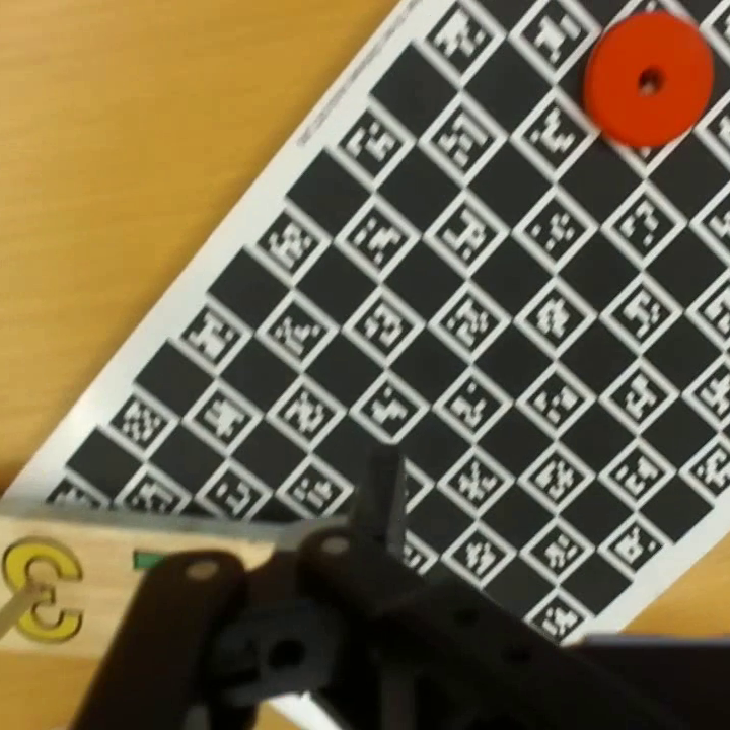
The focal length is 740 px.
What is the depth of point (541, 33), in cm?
22.0
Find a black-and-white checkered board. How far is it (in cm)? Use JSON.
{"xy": [560, 307], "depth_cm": 24.3}
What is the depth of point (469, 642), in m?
0.09
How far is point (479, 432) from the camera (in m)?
0.26
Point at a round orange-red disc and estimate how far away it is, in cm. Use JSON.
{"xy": [650, 74], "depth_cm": 21.7}
